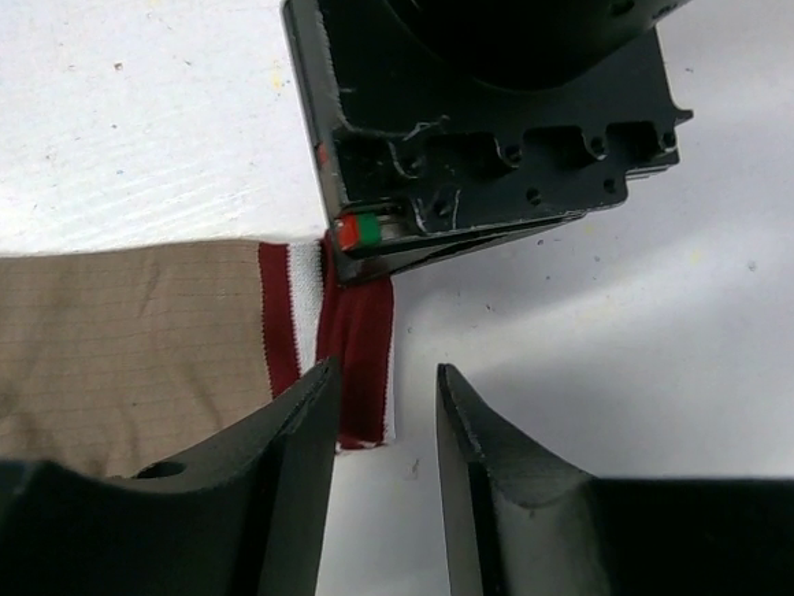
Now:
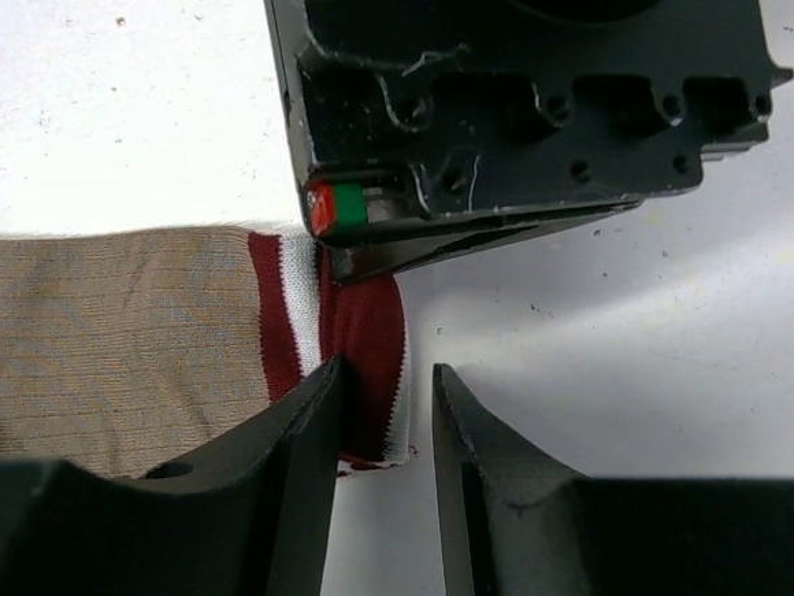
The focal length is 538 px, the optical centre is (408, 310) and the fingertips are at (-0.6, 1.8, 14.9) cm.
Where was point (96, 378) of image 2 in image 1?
[116, 376]
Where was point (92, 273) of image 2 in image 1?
[110, 283]
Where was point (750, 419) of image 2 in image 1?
[674, 394]
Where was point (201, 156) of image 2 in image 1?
[199, 182]
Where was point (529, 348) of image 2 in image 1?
[486, 341]
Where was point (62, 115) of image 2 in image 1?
[67, 150]
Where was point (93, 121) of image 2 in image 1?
[96, 154]
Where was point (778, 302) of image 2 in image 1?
[690, 296]
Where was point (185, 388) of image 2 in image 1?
[197, 381]
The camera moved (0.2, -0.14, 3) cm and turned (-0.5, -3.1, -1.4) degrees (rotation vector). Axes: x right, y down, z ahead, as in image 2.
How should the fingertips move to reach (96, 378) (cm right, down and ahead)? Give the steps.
In image 1: (116, 376)
Lens distortion: small
Without the rotation = (116, 376) rotated by (0.5, 3.1, 1.4) degrees = (151, 363)
Shift in x = 151 - 96 = 55 px
Pixels from centre = 151 - 408 = -257 px
Depth = (focal length * move right - pixels from centre * move ahead) / shift = (538 * 0.2 - (-257) * 3) / 55 = (107.6 - (-771)) / 55 = 878.6 / 55 = 16.0 cm
Right of the camera = (x - centre x) * depth / focal length = (96 - 408) * 16.0 / 538 = -9.3 cm
Down from the camera = (y - centre y) * depth / focal length = (378 - 310) * 16.0 / 538 = 2.0 cm
From the fingertips = (right, down, depth) - fingertips = (-9.3, 2.0, 16.0) - (-0.6, 1.8, 14.9) = (-8.7, 0.2, 1.1) cm
If I closed now, would that point be between the fingertips? no
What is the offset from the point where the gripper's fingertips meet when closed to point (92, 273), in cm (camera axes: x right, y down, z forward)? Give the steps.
In image 1: (110, 283)
Lens distortion: small
Without the rotation = (110, 283) rotated by (0.5, 3.1, 1.4) degrees = (148, 272)
Shift in x = 148 - 92 = 56 px
Pixels from centre = 148 - 408 = -260 px
Depth = (focal length * move right - pixels from centre * move ahead) / shift = (538 * 0.2 - (-260) * 3) / 56 = (107.6 - (-780)) / 56 = 887.6 / 56 = 15.8 cm
Right of the camera: about -9.4 cm
Down from the camera: about -1.1 cm
From the fingertips = (right, down, depth) - fingertips = (-9.4, -1.1, 15.8) - (-0.6, 1.8, 14.9) = (-8.8, -2.9, 0.9) cm
If I closed now, would that point be between the fingertips? no
